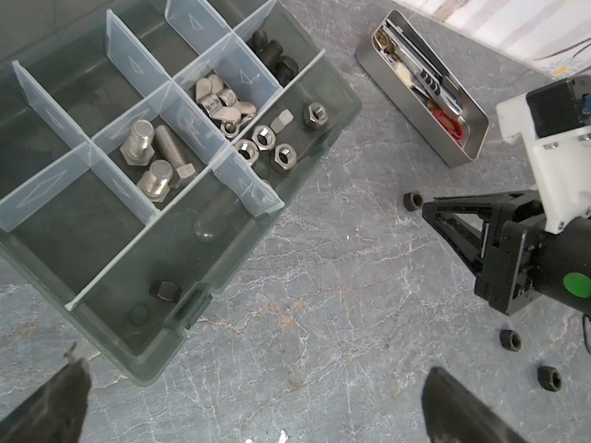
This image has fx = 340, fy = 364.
### Is the single black nut at column 165, row 292 positioned on the right or on the left of the silver nuts at column 270, row 142, as seen in the image?
left

### Measured from the camera's view, what's the offset of the dark grey plastic organizer box at column 234, row 264 from the silver nuts at column 270, row 142 in left/right, up/down and forward/back? (Unit: meters) Count right and up and forward as positive.
[-0.030, -0.095, -0.075]

### In the photo, compared with the silver nuts at column 270, row 142, is the single black nut at column 165, row 292 down or up?
down

